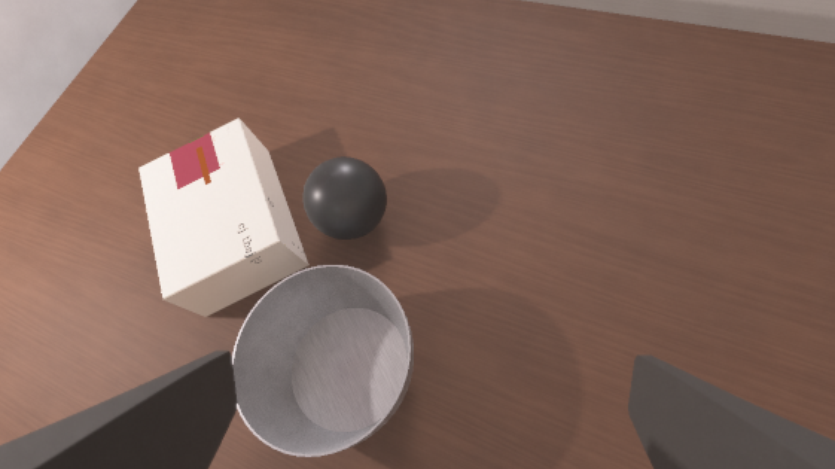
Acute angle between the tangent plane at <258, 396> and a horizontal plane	77°
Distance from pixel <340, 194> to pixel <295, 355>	13.1 centimetres
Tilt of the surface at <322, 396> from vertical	90°
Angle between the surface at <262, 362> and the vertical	15°
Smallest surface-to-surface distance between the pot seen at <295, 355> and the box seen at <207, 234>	3.6 centimetres
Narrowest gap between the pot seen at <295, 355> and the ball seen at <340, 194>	3.7 centimetres
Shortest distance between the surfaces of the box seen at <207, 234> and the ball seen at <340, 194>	2.3 centimetres
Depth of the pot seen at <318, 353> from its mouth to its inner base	5.5 centimetres
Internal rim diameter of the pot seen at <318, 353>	12.1 centimetres
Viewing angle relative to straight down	28°
